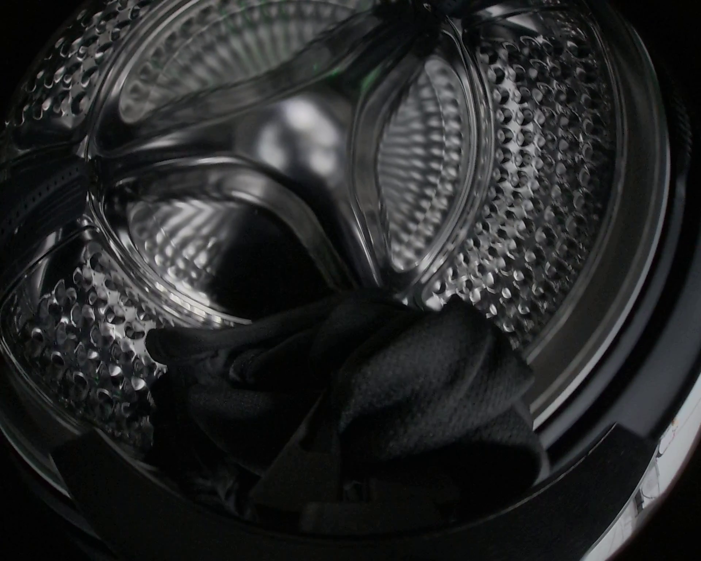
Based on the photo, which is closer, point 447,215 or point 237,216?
point 237,216

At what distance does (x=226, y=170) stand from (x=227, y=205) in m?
0.03

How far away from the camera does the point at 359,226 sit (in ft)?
0.65

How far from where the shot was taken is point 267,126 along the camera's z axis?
126 mm

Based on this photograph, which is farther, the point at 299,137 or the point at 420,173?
the point at 420,173

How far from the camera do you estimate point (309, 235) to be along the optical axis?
0.628ft

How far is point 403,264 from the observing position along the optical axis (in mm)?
271

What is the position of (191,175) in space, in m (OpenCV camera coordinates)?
(-0.148, -0.098, 0.130)

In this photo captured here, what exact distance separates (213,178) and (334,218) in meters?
0.13

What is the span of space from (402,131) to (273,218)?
162 mm

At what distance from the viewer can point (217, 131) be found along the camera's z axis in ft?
0.38

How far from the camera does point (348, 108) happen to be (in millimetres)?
129

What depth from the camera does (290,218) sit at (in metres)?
0.18

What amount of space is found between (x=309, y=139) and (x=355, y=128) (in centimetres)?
4.2

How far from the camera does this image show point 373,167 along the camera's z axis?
168mm

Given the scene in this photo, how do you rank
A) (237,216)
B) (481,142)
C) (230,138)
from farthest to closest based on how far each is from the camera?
(481,142), (237,216), (230,138)

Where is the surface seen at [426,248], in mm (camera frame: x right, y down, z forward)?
(116, -47, 271)
